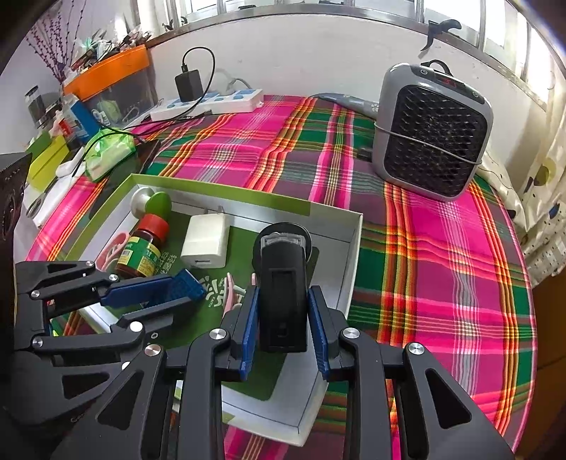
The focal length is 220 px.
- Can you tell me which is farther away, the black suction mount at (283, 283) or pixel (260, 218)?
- pixel (260, 218)
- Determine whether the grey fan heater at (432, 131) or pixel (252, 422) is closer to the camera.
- pixel (252, 422)
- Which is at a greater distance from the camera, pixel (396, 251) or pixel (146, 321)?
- pixel (396, 251)
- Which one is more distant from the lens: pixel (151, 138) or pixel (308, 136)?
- pixel (151, 138)
